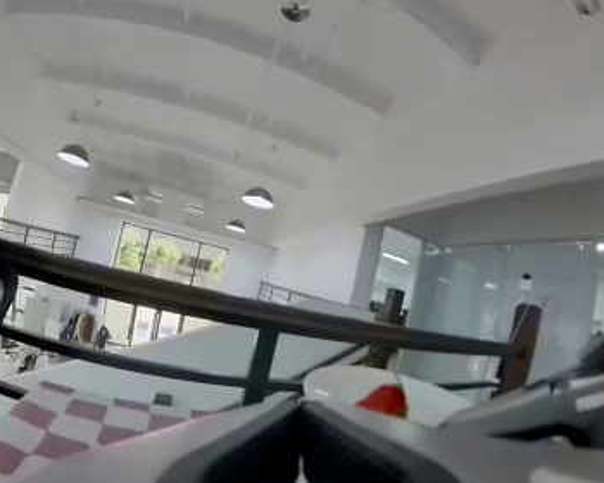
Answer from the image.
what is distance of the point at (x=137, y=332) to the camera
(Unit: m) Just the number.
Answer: 4.6
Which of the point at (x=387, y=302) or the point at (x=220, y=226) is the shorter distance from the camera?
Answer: point at (x=387, y=302)
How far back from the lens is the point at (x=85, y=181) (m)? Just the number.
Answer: 4.5
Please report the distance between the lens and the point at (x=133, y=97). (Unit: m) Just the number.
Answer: 3.4
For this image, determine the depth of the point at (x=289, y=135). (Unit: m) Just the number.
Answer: 4.0
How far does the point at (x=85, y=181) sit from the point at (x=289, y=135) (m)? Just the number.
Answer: 4.4
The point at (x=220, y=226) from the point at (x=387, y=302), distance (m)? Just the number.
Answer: 4.0
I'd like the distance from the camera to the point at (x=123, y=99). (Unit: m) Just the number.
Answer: 3.4
